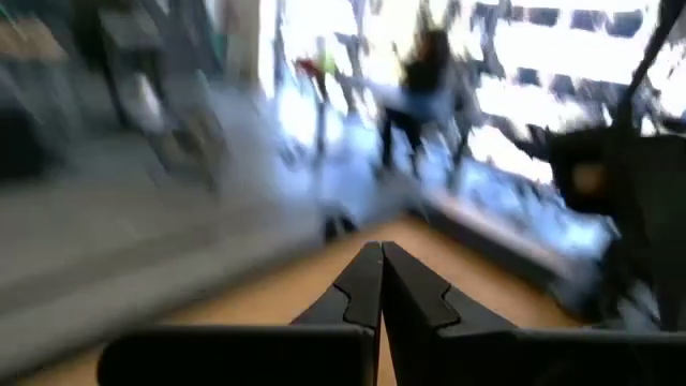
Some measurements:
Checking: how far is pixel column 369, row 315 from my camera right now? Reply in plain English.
About 0.06 m from the camera.
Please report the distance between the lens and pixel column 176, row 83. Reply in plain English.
3.46 m, roughly.
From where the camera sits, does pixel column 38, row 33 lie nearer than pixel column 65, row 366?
No
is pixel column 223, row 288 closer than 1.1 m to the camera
Yes
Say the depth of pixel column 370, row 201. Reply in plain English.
Around 2.71 m.
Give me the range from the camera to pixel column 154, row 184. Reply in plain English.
Roughly 2.41 m.
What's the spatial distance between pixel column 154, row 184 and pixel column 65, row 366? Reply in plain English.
Estimated: 2.32 m.
